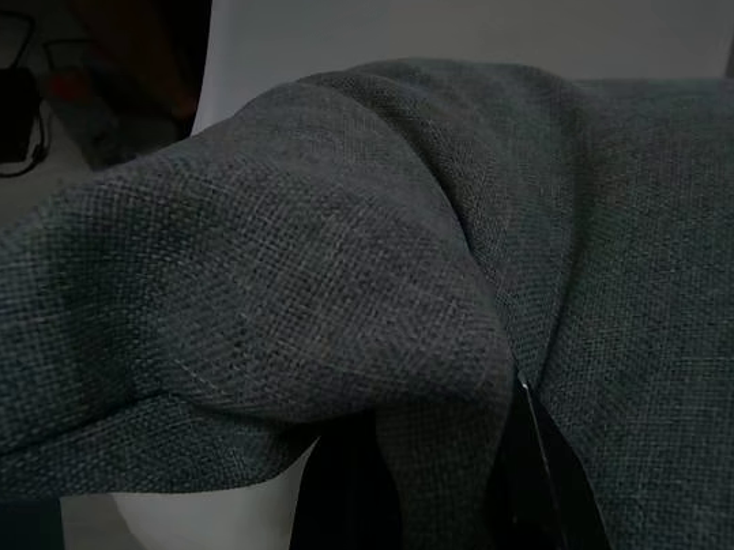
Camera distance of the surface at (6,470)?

around 65 millimetres

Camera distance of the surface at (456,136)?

around 115 millimetres

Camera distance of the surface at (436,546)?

around 71 millimetres

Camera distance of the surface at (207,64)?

around 488 millimetres

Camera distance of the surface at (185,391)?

around 68 millimetres

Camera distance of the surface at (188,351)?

around 66 millimetres

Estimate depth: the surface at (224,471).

around 75 millimetres

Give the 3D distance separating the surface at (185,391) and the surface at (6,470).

around 21 millimetres

